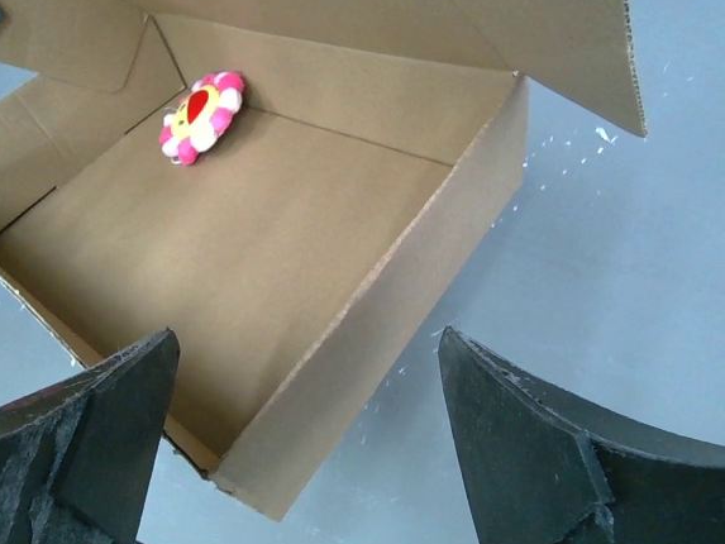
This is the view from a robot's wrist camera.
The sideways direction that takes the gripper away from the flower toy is right.
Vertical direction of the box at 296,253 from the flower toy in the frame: down
